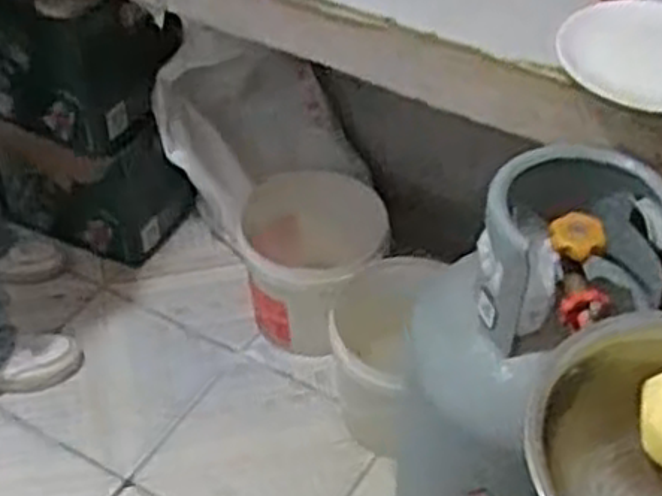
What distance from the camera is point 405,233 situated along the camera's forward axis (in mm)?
1935

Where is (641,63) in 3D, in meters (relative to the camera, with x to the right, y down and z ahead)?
(0.305, -0.181, 1.037)

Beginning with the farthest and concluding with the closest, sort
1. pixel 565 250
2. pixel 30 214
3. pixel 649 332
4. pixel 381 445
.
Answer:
pixel 30 214
pixel 381 445
pixel 565 250
pixel 649 332

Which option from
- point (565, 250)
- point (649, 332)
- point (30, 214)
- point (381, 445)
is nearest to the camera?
point (649, 332)

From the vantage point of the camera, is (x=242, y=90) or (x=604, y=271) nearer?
(x=604, y=271)

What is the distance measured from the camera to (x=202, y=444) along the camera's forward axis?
5.435 feet

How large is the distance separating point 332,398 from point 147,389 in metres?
0.315

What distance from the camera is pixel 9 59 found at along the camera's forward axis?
1.703 m

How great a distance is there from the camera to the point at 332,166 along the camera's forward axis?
1.867 m

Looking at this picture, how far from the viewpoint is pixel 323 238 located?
1.955 meters

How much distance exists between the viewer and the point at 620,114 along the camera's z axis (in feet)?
3.503

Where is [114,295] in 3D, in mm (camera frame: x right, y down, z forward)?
(-391, 85, 1875)

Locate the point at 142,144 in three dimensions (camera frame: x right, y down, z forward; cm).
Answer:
(-32.6, -17.9, 180.2)

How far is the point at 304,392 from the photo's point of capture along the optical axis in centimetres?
172.9

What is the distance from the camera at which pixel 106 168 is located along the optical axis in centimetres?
186.0

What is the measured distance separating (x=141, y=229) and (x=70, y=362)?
32.1 cm

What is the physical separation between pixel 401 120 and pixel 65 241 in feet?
2.206

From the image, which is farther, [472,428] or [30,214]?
[30,214]

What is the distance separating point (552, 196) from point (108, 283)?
102.0 cm

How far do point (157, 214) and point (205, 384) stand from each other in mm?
363

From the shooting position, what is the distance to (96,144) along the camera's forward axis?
183.4cm

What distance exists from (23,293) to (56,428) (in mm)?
309

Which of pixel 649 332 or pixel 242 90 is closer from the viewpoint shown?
pixel 649 332
